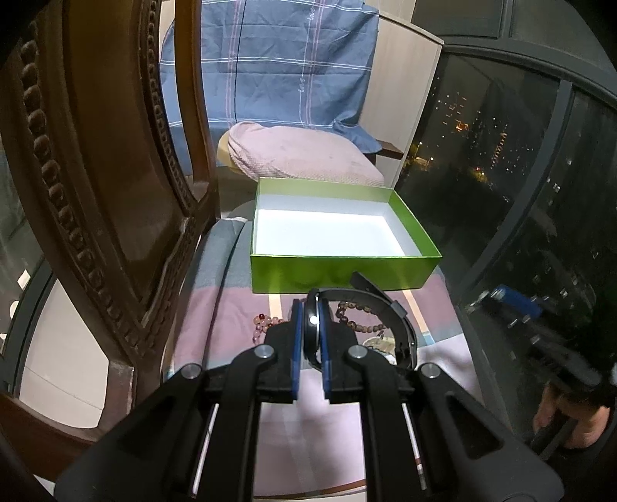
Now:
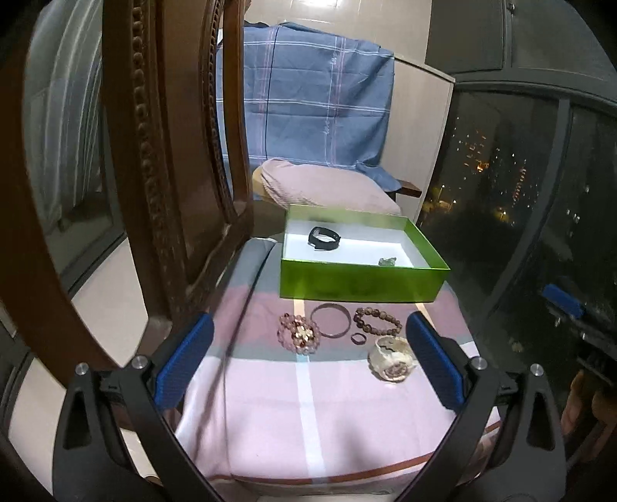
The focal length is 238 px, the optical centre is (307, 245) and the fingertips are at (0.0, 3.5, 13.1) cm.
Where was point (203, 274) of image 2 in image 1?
[160, 292]
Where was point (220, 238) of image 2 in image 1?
[177, 238]
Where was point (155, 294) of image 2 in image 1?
[107, 337]
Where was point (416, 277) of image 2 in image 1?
[404, 264]
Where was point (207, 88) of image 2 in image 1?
[145, 54]
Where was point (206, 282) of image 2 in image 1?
[165, 300]
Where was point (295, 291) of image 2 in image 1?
[270, 284]
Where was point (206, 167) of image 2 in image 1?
[148, 152]
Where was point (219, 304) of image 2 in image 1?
[187, 310]
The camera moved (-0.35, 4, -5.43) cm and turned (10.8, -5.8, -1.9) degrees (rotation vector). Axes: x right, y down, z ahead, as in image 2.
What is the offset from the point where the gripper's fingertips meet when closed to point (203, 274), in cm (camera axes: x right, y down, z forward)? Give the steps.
In image 1: (160, 292)
Lens distortion: noticeable, but triangulation still works here
With the camera's turn undone = (160, 292) rotated by (-10.8, 5.8, 1.9) degrees = (183, 332)
Shift in y = 332 - 274 = 58 px
Pixels from centre = 332 - 245 = 87 px
Depth = (focal length × move down - pixels from centre × move ahead) / shift = (238 × 4 - 87 × (-5.43)) / 58 = (952 - (-472.41)) / 58 = 1424.41 / 58 = 24.6 cm
Right of the camera ≈ -11.6 cm
Down from the camera ≈ 3.2 cm
Offset = (right, down, depth) - fingertips = (-11.6, 3.2, 24.6) - (0.0, 3.5, 13.1) = (-11.6, -0.3, 11.5) cm
Between the fingers? no
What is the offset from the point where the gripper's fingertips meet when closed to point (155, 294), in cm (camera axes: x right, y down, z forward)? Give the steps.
In image 1: (107, 337)
Lens distortion: too large to triangulate
Depth ≈ 16.3 cm
Right of the camera ≈ -12.5 cm
Down from the camera ≈ 4.0 cm
Offset = (right, down, depth) - fingertips = (-12.5, 4.0, 16.3) - (0.0, 3.5, 13.1) = (-12.5, 0.5, 3.2) cm
Between the fingers? no
